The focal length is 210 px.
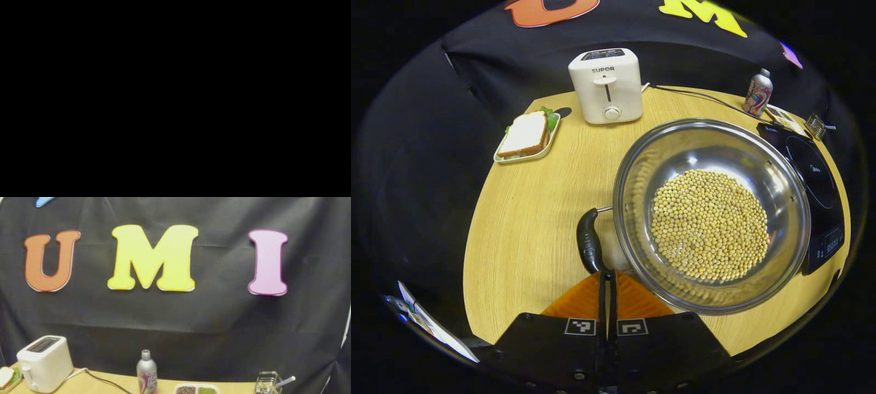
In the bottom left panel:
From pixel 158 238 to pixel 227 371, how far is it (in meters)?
0.695

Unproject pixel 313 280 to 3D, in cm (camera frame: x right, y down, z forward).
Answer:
(57.9, -9.1, 76.3)

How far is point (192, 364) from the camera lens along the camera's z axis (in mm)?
849

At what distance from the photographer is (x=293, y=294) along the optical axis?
2.553 ft

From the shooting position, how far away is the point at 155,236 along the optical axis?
832 mm

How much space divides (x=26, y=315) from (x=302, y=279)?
1294 millimetres

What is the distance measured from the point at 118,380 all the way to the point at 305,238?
1018 millimetres

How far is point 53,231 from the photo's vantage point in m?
0.812

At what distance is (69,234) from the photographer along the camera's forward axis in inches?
32.59

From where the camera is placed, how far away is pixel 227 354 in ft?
2.723

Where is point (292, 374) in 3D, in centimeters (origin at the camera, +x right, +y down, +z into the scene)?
(53.0, 40.1, 79.9)

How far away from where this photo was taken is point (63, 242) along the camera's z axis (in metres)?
0.824

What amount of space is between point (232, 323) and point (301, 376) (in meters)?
0.458

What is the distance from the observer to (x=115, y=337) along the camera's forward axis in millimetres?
866

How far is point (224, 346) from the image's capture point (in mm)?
828

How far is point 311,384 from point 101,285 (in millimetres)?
1108

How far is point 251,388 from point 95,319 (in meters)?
0.710

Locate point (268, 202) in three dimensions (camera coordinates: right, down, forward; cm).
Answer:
(37.8, -47.1, 76.8)
